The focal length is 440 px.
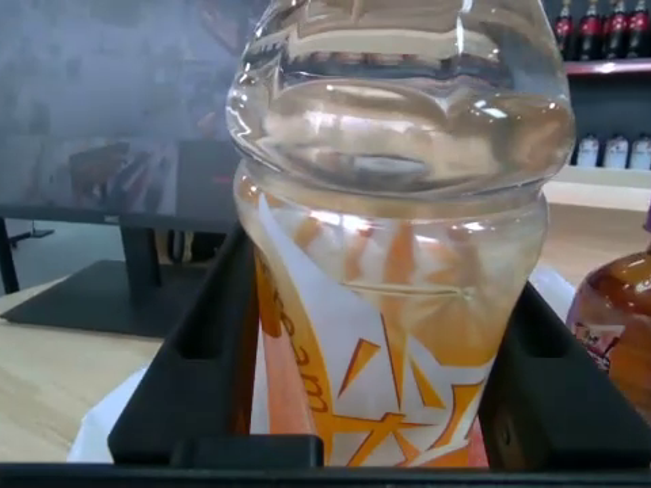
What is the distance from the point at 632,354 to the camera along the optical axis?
124 millimetres

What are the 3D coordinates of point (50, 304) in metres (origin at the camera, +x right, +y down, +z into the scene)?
(-0.320, 0.071, 0.527)

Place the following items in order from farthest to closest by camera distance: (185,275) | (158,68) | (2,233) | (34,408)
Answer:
(2,233) > (185,275) > (158,68) > (34,408)

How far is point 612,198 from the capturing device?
0.346 metres

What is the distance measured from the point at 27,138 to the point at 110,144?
112 millimetres

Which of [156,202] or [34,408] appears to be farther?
[156,202]

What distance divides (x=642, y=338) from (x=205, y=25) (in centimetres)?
48.4

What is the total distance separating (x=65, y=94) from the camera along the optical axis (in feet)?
1.701

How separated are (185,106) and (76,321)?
0.260m

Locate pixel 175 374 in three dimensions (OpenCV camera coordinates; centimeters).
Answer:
(-2.5, 2.2, 7.6)

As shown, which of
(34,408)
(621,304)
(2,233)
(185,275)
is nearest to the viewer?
(621,304)

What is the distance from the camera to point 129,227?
1.657ft

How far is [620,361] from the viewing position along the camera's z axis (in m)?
0.128

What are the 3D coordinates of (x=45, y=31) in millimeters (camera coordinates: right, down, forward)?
(-318, -242, 511)

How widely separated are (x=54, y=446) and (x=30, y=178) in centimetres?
35.6

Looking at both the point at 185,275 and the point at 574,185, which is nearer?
the point at 574,185

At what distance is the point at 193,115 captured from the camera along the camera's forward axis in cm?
48.3

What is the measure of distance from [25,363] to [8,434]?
0.109 metres

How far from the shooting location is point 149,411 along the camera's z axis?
70mm

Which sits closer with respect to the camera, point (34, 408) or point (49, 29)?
point (34, 408)

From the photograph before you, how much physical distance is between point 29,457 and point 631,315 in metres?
0.361

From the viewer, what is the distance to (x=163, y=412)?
70mm

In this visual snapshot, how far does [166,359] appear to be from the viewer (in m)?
0.079
